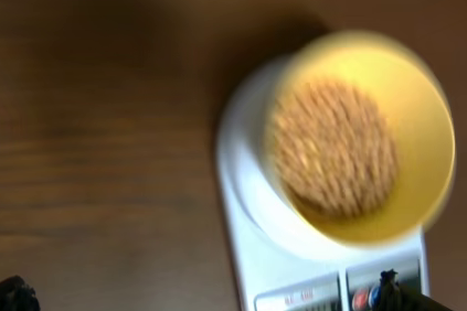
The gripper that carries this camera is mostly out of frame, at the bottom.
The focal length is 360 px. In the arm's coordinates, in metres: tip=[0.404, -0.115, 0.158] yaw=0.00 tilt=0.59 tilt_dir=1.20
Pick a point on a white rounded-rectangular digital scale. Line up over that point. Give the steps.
White rounded-rectangular digital scale: at (308, 276)
Going straight down, the gripper lands at: (149, 241)
Error right in the image ≈ 0.113 m
Error up in the image ≈ -0.024 m
Image right, in the arm's axes = (cos(yaw), sin(yaw)) = (cos(0.00), sin(0.00)) = (1.000, 0.000)
Image up, in the arm's axes = (-sin(yaw), cos(yaw)) = (0.000, 1.000)
Move = error right · image right + error up · image up = 0.113 · (1.000, 0.000) + (-0.024) · (0.000, 1.000) = (0.113, -0.024) m
Goal = tip + move = (0.404, -0.115) + (0.113, -0.024) = (0.517, -0.139) m
Length of the move = √(0.113² + (-0.024)²) = 0.116 m
Already lined up (within 0.02 m)? 0.116 ≥ 0.02, so no
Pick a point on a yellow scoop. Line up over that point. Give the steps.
Yellow scoop: at (360, 59)
Going straight down, the gripper lands at: (149, 241)
Error right in the image ≈ 0.116 m
Error up in the image ≈ 0.116 m
Image right, in the arm's axes = (cos(yaw), sin(yaw)) = (cos(0.00), sin(0.00)) = (1.000, 0.000)
Image up, in the arm's axes = (-sin(yaw), cos(yaw)) = (0.000, 1.000)
Move = error right · image right + error up · image up = 0.116 · (1.000, 0.000) + 0.116 · (0.000, 1.000) = (0.116, 0.116) m
Goal = tip + move = (0.404, -0.115) + (0.116, 0.116) = (0.520, 0.001) m
Length of the move = √(0.116² + 0.116²) = 0.164 m
Already lined up (within 0.02 m)? 0.164 ≥ 0.02, so no
